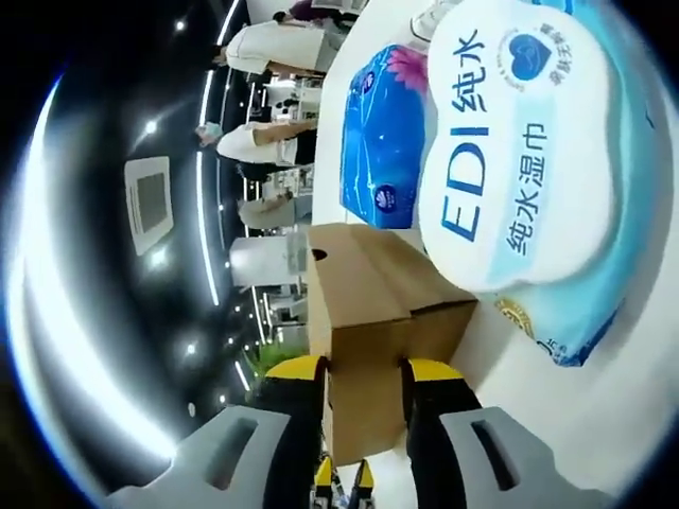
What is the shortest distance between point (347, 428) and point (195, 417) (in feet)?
13.559

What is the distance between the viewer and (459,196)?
6.7cm

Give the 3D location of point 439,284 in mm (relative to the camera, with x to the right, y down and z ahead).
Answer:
(52, 16, 132)

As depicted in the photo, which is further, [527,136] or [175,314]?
[175,314]

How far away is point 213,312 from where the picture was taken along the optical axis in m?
3.721

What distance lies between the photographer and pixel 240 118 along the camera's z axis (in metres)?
4.564

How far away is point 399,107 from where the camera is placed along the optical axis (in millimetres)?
116

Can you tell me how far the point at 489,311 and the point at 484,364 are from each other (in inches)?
1.47

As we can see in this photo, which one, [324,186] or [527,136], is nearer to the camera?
[527,136]

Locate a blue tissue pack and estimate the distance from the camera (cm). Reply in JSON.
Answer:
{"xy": [384, 138], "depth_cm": 12.7}

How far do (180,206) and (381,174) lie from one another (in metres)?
3.791

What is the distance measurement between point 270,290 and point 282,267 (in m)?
0.753

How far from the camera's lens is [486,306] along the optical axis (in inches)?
4.79

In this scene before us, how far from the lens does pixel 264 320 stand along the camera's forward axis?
18.697 ft

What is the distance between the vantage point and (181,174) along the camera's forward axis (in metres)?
2.524

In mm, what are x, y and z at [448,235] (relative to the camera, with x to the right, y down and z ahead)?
(33, -8, 75)

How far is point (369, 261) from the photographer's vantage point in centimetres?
15.6

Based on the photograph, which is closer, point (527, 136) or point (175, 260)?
point (527, 136)
